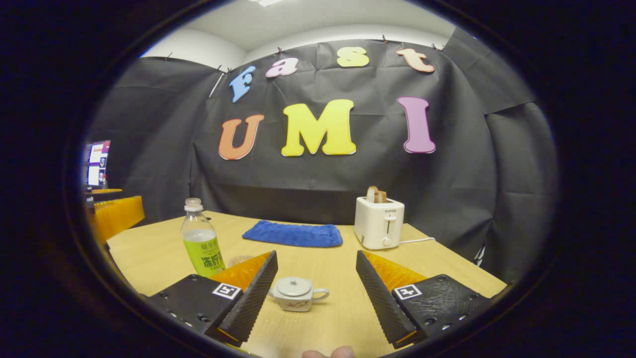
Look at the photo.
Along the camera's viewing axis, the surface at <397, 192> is 62.2 cm out.
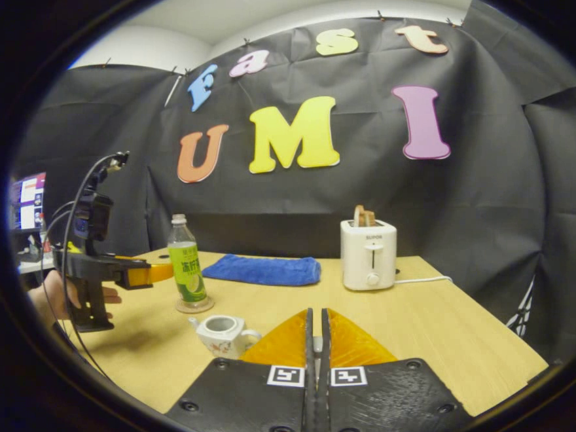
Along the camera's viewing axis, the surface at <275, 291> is 47.4 cm out.
